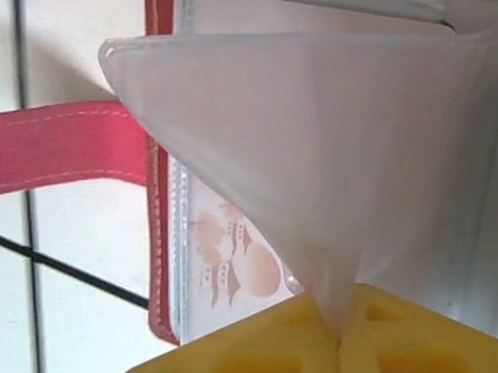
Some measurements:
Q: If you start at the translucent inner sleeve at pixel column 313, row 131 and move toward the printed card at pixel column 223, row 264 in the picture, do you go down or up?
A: down
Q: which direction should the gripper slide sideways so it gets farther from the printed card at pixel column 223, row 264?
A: right
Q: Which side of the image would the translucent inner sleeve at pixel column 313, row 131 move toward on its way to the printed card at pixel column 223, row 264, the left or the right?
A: left
